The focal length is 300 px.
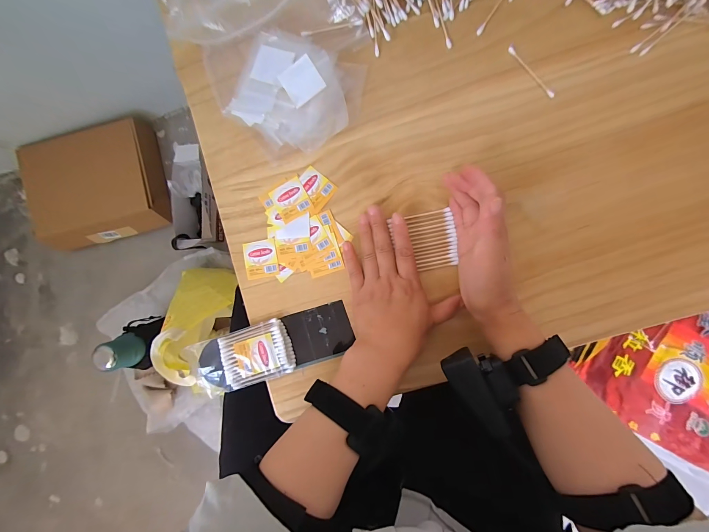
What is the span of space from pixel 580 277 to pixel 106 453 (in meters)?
1.37

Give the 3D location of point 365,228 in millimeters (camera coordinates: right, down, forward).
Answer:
(12, -41, 332)

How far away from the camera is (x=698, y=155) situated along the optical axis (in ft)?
1.03

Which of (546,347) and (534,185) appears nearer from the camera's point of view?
(546,347)

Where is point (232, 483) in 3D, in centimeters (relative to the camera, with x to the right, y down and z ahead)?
(-9.1, 16.1, 22.5)

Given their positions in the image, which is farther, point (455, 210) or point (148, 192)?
point (148, 192)

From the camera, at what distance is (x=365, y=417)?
24.9cm

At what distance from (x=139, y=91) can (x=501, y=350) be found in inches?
56.01

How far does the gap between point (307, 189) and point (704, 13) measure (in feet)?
1.50

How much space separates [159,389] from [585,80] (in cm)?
110.8

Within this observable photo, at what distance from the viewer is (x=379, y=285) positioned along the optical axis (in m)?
0.32

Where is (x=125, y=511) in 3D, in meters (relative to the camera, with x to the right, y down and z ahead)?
(-0.750, 0.803, 0.996)

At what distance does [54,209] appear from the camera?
93.3 cm

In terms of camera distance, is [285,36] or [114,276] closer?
[285,36]

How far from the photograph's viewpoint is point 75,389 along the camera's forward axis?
3.323ft

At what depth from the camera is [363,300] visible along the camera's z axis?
1.047ft

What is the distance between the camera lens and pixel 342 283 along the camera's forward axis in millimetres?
343

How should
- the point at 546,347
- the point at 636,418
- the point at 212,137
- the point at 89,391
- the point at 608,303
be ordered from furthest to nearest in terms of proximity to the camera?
the point at 89,391
the point at 636,418
the point at 212,137
the point at 608,303
the point at 546,347

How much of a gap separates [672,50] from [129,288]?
52.07 inches

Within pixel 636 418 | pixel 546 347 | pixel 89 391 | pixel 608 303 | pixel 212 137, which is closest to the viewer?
pixel 546 347

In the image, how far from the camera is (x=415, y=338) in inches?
11.15

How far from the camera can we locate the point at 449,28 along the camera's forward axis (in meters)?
0.34

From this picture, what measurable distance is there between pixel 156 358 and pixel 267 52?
0.60 m
